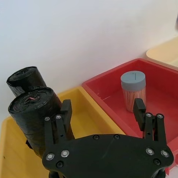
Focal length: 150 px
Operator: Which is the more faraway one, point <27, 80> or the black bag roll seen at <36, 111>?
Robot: point <27, 80>
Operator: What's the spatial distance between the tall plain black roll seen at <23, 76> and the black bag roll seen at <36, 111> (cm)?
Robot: 10.8
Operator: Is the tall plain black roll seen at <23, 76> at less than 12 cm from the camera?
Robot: no
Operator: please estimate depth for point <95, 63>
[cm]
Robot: 35.8
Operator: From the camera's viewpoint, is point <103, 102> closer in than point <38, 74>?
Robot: no
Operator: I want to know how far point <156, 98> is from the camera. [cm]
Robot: 35.5
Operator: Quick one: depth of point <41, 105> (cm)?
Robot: 14.6
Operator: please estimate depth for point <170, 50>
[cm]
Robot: 45.7
